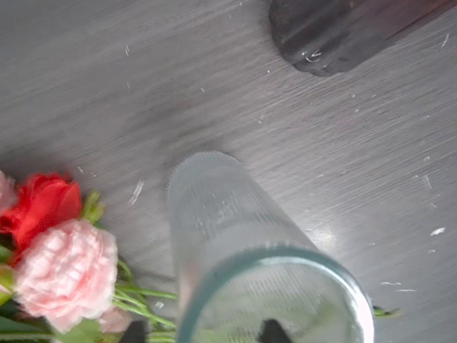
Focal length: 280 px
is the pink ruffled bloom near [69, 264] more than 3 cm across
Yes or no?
yes

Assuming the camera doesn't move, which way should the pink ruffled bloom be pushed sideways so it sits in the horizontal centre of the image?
right

